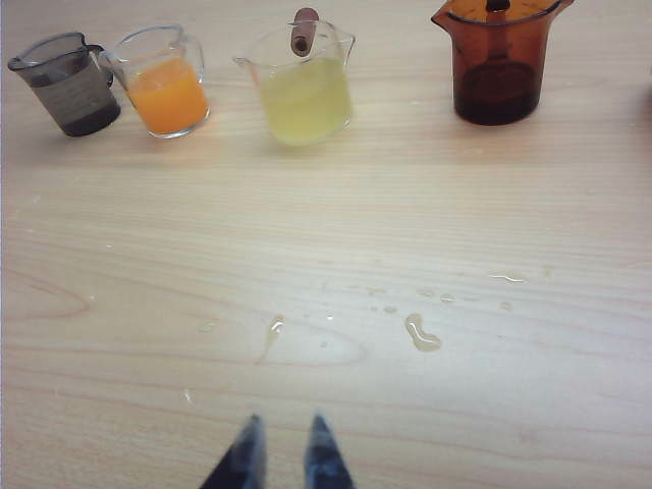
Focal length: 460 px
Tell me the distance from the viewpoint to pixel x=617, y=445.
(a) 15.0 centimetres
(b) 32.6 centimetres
a

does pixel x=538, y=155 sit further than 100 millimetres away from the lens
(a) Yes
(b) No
a

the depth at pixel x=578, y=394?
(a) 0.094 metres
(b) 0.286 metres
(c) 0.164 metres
c

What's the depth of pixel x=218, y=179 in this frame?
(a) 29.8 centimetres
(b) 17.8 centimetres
a

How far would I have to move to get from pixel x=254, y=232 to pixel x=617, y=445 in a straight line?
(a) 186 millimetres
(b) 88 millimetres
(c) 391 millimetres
a

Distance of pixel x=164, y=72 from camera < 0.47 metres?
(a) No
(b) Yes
b

